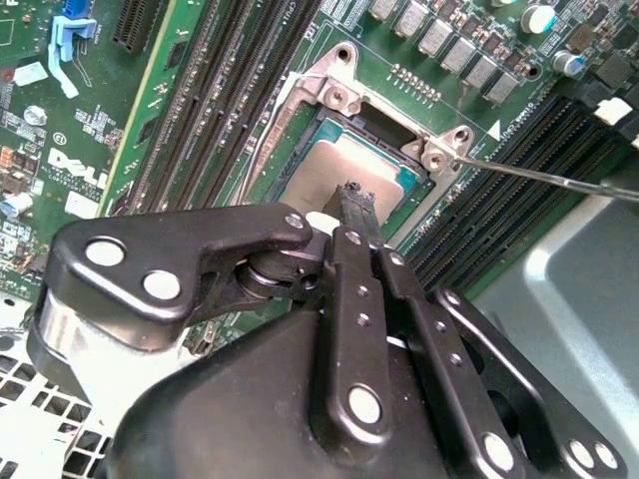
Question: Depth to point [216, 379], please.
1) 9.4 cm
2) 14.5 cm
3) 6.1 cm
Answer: 3

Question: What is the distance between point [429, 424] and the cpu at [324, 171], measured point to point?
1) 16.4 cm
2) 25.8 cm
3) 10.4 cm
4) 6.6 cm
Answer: 3

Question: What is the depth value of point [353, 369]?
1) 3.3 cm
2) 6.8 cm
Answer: 2

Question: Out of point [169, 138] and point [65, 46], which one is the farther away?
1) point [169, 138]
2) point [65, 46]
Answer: 1

